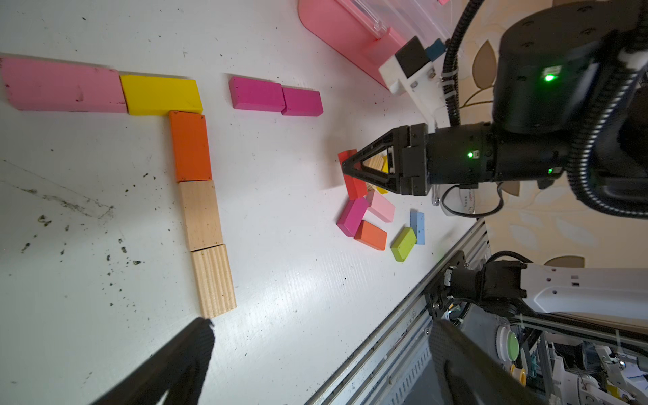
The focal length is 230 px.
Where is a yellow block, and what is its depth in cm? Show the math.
Location: (156, 96)
Edge pixels: (161, 77), (161, 115)
Apparent span = 115 - 77 = 38 px
Real span ≈ 3.2 cm
Distance = focal length * real span / apparent span = 230 * 3.2 / 38 = 19.4 cm
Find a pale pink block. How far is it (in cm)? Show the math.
Location: (77, 93)
Edge pixels: (62, 110), (64, 63)
Apparent span = sqrt((64 - 62)^2 + (110 - 63)^2) = 47 px
Real span ≈ 3.2 cm
Distance = focal length * real span / apparent span = 230 * 3.2 / 47 = 15.7 cm
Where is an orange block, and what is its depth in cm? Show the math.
Location: (192, 162)
Edge pixels: (186, 112), (194, 180)
Apparent span = sqrt((194 - 186)^2 + (180 - 112)^2) = 68 px
Real span ≈ 6.0 cm
Distance = focal length * real span / apparent span = 230 * 6.0 / 68 = 20.3 cm
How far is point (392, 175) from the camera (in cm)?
25.7
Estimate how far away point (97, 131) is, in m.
0.182
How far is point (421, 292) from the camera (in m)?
0.443
